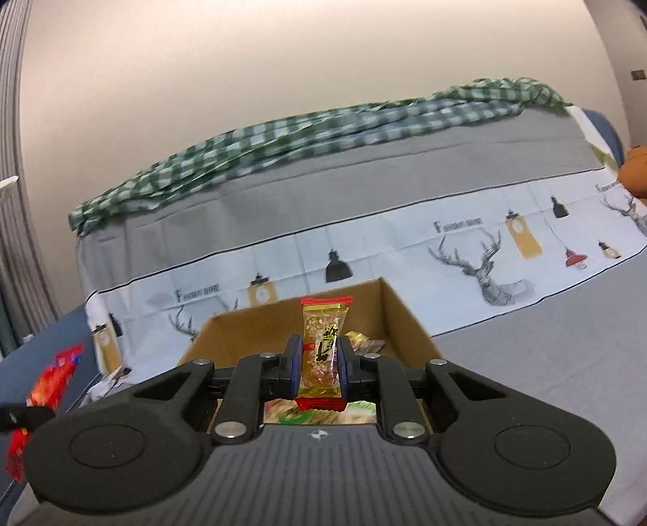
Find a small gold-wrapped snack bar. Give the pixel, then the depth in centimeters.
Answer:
[324,344], 13.8 centimeters

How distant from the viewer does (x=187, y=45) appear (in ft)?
2.315

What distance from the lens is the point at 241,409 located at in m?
0.064

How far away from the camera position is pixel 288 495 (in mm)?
39

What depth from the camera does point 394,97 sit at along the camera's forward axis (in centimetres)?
78.3

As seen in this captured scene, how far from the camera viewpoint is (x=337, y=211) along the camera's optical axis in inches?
25.90

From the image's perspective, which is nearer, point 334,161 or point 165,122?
point 334,161

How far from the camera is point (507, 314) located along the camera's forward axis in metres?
0.473

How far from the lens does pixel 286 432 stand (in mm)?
57

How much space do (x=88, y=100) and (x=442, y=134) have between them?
45.70 inches

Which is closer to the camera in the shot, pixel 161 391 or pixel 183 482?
pixel 183 482

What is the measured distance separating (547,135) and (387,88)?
1.743 ft

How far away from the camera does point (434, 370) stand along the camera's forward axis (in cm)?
8.5

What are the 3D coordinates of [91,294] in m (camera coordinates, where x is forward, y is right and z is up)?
(0.588, -0.563, -0.059)

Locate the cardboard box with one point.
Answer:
(400, 316)

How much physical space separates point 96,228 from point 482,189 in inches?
39.29

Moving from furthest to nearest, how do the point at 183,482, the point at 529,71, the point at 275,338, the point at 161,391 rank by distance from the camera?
the point at 529,71
the point at 275,338
the point at 161,391
the point at 183,482

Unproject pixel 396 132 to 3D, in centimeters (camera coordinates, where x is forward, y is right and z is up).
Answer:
(66.5, 18.5, 33.8)

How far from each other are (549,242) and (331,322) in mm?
696
